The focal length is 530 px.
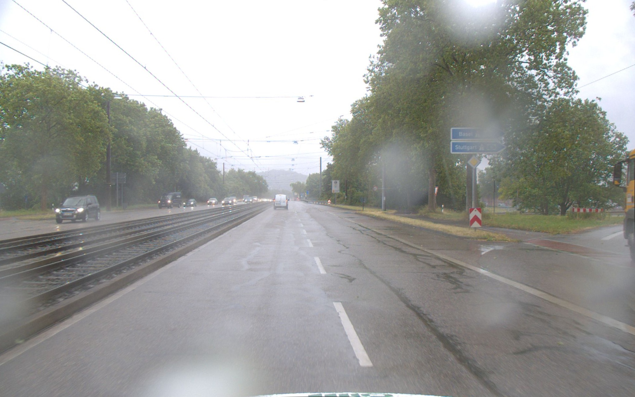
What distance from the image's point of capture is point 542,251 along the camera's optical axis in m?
16.2

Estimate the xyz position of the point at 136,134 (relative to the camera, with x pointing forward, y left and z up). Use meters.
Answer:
(79.45, 27.64, 8.58)

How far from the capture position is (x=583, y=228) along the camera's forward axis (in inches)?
1155

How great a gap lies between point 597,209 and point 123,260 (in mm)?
35683

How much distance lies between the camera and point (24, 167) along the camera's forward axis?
5383 centimetres

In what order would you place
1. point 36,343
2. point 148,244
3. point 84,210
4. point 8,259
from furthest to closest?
point 84,210 → point 148,244 → point 8,259 → point 36,343

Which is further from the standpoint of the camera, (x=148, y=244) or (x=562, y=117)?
(x=562, y=117)

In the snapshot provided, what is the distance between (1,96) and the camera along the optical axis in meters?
50.0

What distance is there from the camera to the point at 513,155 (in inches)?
1360

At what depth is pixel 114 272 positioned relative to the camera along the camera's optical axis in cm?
1159

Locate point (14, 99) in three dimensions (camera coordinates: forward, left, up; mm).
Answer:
(47498, 27382, 8118)

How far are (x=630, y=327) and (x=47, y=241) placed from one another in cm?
1951

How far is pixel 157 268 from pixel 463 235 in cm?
1398

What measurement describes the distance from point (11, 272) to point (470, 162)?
1684 cm

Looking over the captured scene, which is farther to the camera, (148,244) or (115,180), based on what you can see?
(115,180)

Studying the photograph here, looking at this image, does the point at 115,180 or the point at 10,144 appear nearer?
the point at 10,144

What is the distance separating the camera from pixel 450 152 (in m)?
24.7

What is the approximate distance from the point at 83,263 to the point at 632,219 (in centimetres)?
1456

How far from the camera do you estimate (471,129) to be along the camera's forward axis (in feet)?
80.7

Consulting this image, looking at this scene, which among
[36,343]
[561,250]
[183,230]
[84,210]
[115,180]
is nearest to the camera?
[36,343]

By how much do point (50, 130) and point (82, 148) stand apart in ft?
10.8

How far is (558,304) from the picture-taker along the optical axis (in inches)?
315

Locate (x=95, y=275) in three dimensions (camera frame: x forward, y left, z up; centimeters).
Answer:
(1055, 449, -151)
